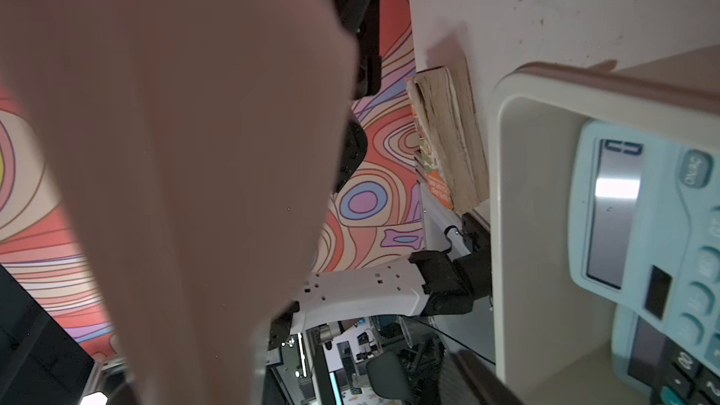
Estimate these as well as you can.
The gripper's remaining advance to be level with the blue calculator is 7.2 cm.
Measured sideways from the fingers, the position of the blue calculator is 17.7 cm right.
